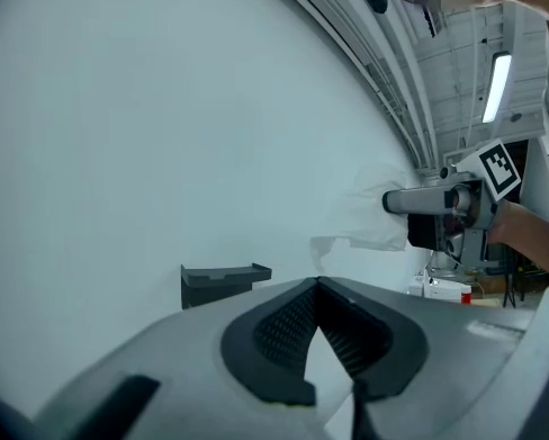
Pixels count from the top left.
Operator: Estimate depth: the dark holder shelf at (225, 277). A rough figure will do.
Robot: roughly 30 cm
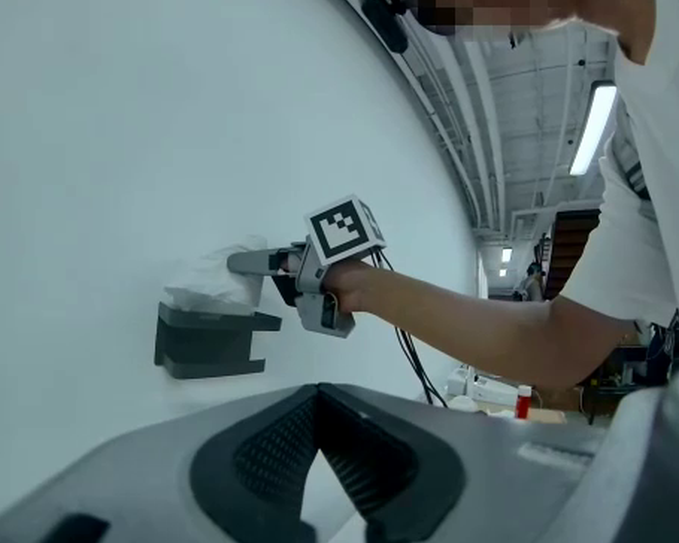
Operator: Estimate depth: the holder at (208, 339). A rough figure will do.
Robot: roughly 30 cm
